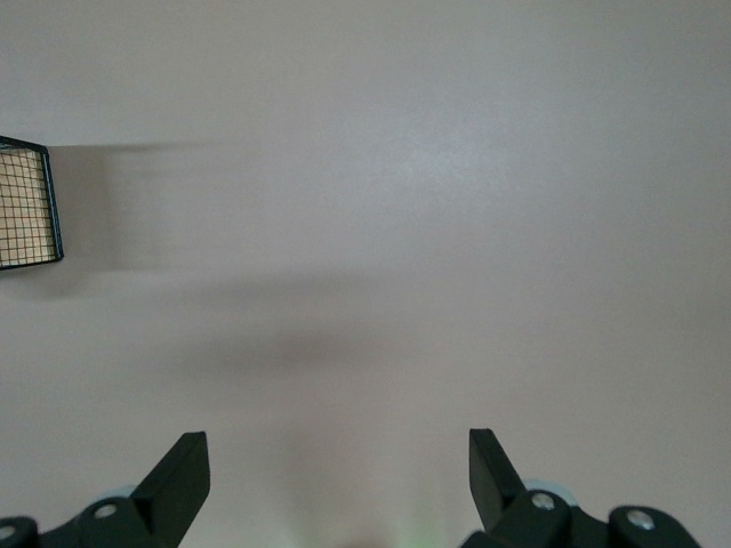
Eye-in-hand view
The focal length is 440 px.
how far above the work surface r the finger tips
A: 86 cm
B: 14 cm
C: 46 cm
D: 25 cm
C
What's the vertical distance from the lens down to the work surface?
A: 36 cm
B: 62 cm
B
